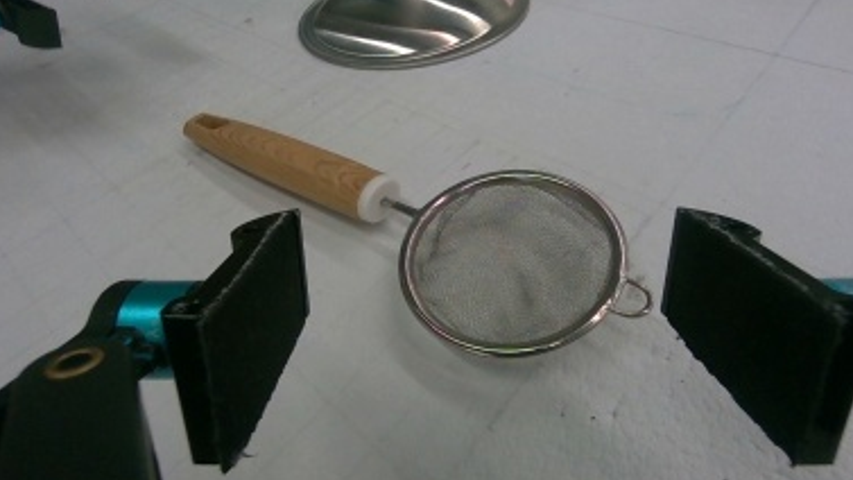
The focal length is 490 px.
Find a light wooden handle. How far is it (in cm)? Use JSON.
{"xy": [306, 168], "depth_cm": 18.6}
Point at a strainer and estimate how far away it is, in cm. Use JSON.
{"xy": [512, 261], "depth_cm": 16.8}
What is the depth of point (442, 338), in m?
0.14
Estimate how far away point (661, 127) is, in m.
0.21
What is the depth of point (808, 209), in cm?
16.8
